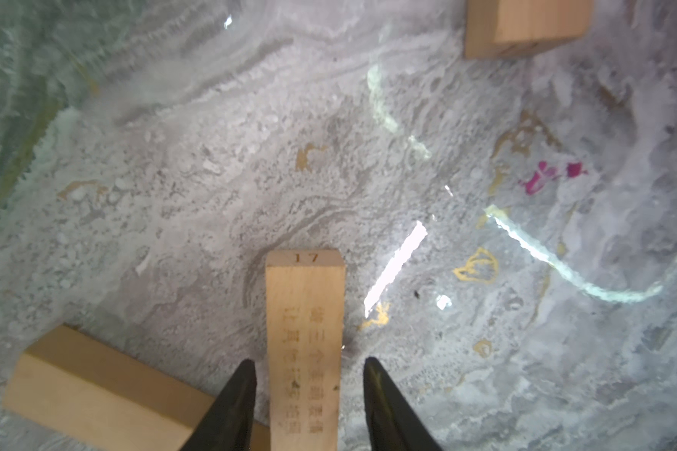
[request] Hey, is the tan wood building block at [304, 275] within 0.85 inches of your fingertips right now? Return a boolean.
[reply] false
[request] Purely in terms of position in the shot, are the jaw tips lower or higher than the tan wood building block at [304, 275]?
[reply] lower
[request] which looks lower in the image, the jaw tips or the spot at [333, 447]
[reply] the spot at [333, 447]
